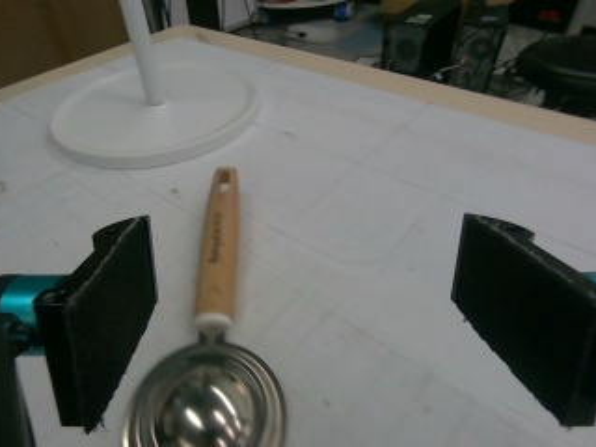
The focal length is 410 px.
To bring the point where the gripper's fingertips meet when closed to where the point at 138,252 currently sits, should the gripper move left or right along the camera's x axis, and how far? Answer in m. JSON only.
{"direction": "left", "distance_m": 0.035}

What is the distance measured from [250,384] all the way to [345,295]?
74 millimetres

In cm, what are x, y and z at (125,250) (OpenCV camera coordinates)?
(-3.7, 0.6, 8.4)

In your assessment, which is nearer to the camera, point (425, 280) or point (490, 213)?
point (425, 280)

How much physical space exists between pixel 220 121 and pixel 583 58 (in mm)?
1019

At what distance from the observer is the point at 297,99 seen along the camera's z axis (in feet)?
1.38

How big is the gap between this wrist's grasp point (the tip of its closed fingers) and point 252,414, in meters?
0.11

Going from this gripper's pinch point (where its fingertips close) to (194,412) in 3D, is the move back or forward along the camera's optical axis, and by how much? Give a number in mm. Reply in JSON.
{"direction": "forward", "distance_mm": 69}

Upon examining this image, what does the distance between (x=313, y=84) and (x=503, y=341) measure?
0.40 m

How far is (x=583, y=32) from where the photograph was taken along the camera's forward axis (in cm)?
161.8

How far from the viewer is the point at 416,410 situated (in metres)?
0.19

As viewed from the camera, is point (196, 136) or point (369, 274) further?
point (196, 136)

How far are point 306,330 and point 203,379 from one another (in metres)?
0.06

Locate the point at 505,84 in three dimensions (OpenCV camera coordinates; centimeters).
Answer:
(88.7, -59.6, 181.2)

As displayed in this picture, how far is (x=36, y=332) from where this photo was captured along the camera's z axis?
67 mm

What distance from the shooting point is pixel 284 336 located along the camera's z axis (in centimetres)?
21.4

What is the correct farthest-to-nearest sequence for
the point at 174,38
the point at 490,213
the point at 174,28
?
the point at 174,28 → the point at 174,38 → the point at 490,213

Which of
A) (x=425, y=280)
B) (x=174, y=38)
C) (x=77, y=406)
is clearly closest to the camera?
(x=77, y=406)

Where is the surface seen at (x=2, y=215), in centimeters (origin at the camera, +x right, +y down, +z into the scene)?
(-22.5, -0.6, 28.8)

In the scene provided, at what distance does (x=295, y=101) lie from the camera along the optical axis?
0.42m

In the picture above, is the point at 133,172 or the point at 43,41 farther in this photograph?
the point at 43,41

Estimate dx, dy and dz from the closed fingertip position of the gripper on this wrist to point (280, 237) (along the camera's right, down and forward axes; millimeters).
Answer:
(-11, 3, 156)

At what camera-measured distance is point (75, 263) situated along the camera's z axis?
252mm

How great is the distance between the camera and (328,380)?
0.645ft

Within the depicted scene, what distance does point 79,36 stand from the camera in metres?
1.66

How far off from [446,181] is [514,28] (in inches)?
110.37

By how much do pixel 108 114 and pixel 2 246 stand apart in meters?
0.17
